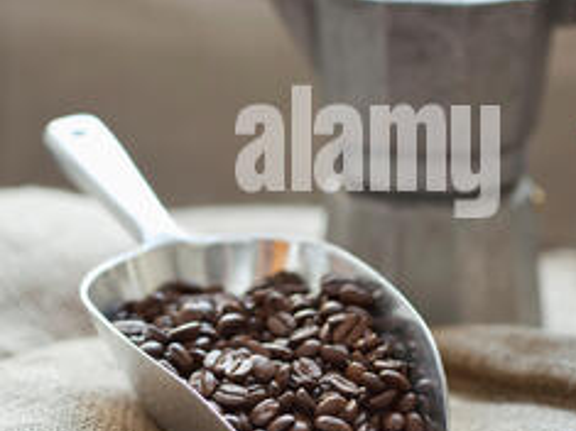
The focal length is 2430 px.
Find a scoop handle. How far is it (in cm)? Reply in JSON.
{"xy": [109, 175], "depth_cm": 80.2}
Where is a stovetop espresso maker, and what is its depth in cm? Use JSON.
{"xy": [474, 64], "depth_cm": 81.7}
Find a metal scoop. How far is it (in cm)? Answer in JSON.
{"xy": [226, 270], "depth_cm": 81.1}
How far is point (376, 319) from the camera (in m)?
0.769
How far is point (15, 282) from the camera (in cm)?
82.6
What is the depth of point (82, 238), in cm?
85.7
